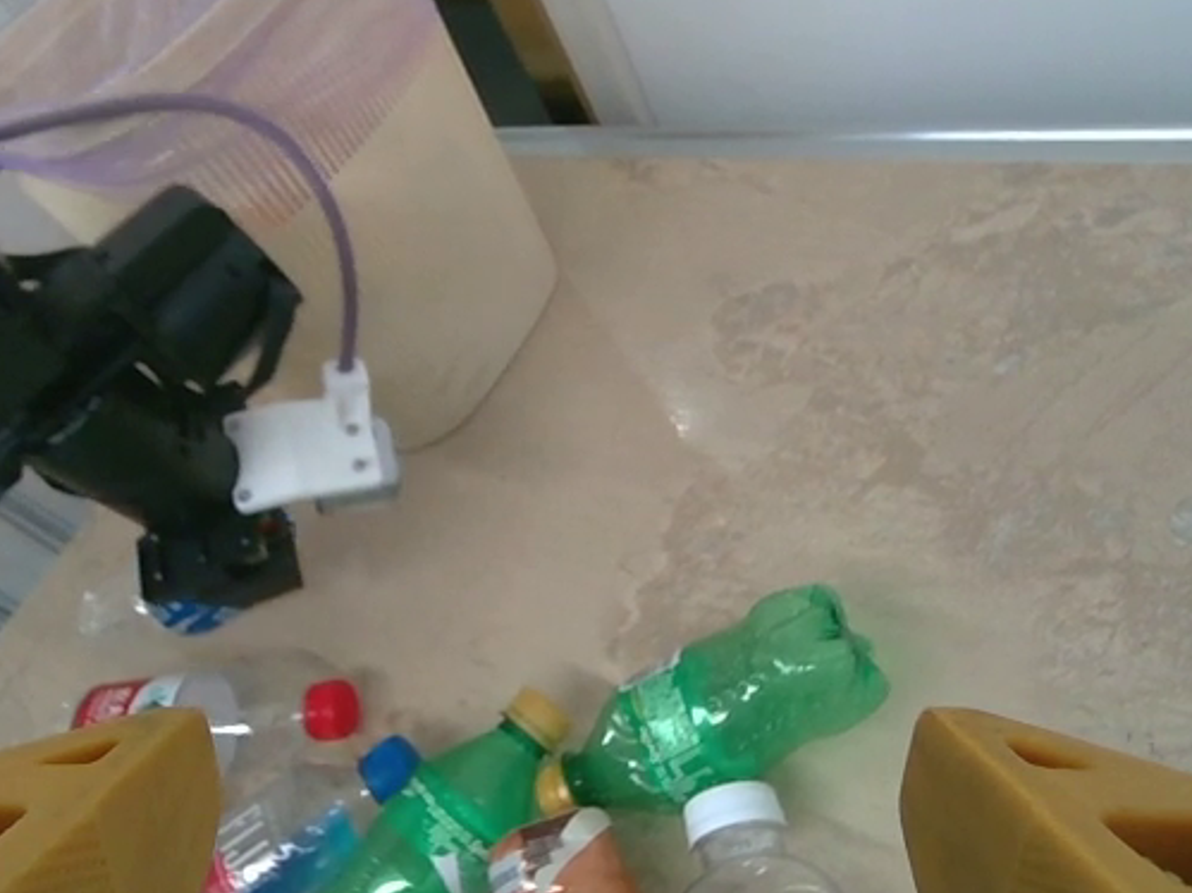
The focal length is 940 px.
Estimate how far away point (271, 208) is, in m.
0.487
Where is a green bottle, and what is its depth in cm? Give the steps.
Position in the image: (784, 679)
Edge pixels: (667, 662), (737, 779)
Size in the image = sqrt((737 - 667)^2 + (779 - 662)^2) = 136 px
Real size: about 5.4 cm
Distance from the camera = focal length * real size / size in the image = 940 * 5.4 / 136 = 37.3 cm
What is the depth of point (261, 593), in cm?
48.3
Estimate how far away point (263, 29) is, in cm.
44.3
